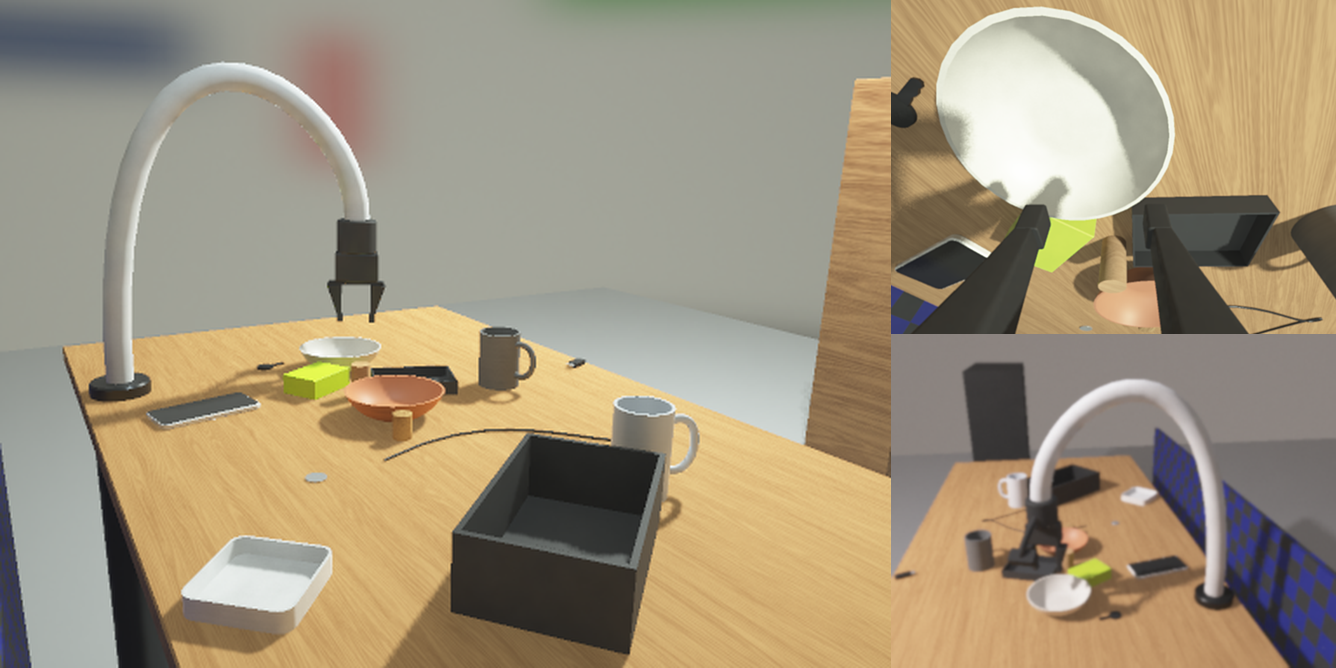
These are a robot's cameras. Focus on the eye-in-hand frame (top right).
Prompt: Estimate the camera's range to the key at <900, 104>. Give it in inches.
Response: 6.4 in

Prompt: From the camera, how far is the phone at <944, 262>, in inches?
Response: 11.3 in

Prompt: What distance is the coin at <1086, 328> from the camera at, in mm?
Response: 438 mm

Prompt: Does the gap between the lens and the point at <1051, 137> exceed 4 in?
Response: Yes

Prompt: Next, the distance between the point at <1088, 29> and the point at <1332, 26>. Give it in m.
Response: 0.141 m

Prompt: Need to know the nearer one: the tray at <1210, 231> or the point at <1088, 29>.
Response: The point at <1088, 29>

